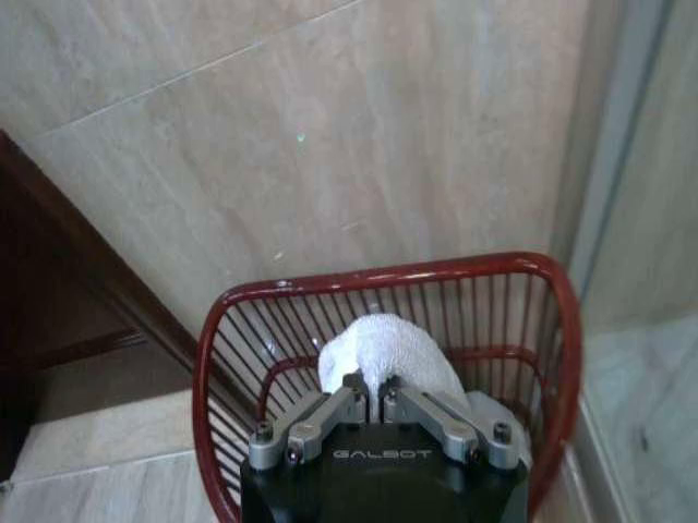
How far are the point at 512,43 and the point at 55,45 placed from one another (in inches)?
14.91

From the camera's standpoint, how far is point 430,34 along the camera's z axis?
28.4 centimetres

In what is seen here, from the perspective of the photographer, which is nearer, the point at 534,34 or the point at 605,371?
the point at 534,34

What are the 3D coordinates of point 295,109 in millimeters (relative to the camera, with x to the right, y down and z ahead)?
(-54, -106, 325)

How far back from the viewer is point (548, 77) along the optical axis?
0.989ft

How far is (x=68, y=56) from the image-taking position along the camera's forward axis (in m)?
0.300

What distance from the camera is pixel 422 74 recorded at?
30.2 cm

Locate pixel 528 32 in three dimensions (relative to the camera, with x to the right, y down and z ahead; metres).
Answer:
(0.138, -0.138, 0.281)

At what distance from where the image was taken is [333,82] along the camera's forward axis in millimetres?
309

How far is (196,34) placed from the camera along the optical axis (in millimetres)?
289

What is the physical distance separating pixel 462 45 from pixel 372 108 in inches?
3.31

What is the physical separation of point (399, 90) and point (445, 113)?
0.046 m

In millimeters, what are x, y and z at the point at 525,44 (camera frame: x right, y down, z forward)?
(138, -133, 286)

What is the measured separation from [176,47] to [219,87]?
1.57 inches

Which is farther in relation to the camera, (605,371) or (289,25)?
(605,371)

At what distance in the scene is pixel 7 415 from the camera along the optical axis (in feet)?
3.102

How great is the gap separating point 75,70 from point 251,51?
6.21 inches

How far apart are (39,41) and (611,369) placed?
2.390ft

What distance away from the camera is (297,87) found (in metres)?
0.313

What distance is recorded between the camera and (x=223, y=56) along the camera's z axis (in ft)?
0.980
